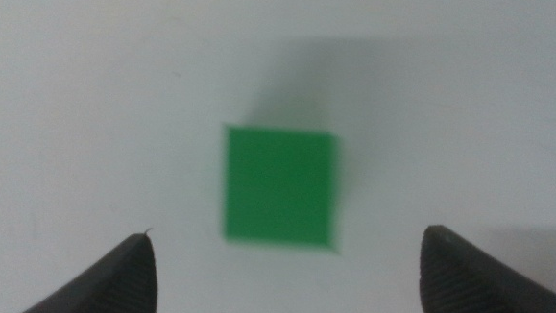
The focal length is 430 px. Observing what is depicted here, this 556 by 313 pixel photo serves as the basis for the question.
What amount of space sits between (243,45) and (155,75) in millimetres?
51

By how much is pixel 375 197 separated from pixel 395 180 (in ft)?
0.04

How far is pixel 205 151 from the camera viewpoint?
0.779 feet

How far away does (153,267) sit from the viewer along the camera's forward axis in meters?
0.12

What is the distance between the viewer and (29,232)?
244 millimetres

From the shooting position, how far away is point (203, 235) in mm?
238

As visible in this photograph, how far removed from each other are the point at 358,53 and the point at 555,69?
102 mm

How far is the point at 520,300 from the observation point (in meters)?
0.08

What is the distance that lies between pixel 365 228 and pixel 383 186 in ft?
0.08

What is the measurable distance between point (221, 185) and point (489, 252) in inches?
5.77

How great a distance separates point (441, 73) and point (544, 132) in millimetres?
62

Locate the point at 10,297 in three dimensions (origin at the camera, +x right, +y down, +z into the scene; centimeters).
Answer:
(-15.0, 7.9, 24.5)

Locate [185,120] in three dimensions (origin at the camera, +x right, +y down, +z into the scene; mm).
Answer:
(-50, -20, 238)

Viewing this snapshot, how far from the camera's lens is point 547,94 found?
227 mm

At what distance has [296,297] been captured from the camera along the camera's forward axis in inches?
9.30

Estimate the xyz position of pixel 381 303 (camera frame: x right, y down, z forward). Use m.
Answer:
(0.056, 0.079, 0.234)

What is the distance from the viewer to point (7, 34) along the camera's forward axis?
0.798ft

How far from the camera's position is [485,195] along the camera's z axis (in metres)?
0.23
